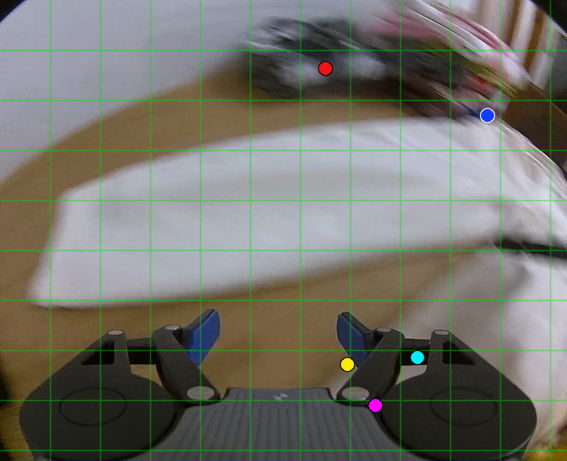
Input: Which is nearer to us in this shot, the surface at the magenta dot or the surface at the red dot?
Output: the surface at the magenta dot
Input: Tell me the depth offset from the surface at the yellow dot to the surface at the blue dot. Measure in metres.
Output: around 0.235 m
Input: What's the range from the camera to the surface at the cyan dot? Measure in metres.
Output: around 0.083 m
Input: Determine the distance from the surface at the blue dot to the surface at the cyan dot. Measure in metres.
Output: around 0.665 m
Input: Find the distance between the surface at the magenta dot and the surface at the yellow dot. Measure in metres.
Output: around 0.148 m
